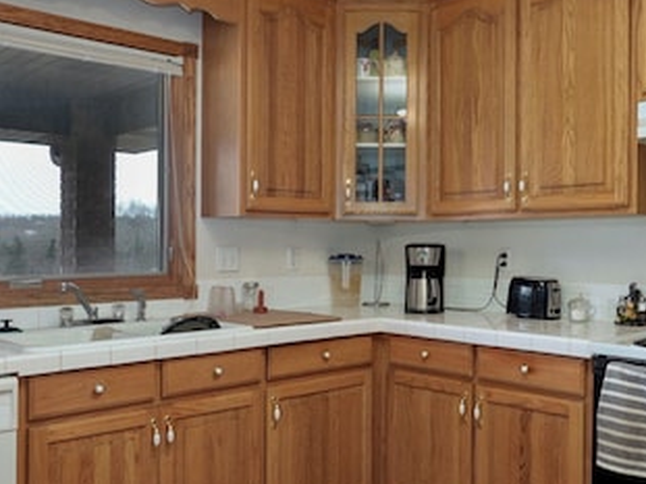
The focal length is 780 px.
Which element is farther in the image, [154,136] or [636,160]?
[154,136]

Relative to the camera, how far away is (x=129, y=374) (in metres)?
2.50

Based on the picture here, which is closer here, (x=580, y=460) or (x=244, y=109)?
(x=580, y=460)

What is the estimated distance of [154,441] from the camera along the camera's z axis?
2.56 meters

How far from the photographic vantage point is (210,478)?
271cm

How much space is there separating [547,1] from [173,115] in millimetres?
1593

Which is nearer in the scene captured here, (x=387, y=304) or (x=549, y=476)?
(x=549, y=476)

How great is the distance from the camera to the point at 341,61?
3.50 meters

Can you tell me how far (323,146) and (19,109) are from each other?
1.22 meters

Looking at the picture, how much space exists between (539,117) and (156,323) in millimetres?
1713

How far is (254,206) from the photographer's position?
3233mm

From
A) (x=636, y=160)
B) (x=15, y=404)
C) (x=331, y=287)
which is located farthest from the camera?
(x=331, y=287)

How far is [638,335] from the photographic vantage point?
2.60m

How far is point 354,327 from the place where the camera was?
3.13 m

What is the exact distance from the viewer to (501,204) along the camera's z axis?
3.13 meters

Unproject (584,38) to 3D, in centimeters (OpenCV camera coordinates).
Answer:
(98, -76, 285)

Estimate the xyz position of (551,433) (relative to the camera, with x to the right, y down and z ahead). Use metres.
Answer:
(0.79, 0.66, 2.60)

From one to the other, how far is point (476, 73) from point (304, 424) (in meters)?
1.61

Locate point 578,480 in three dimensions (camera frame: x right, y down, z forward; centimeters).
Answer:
(86, 80, 252)

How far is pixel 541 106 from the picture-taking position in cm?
300

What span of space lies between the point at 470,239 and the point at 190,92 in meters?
1.43

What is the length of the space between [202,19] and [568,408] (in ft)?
7.17

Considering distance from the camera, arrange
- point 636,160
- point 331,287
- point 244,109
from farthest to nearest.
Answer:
point 331,287 → point 244,109 → point 636,160
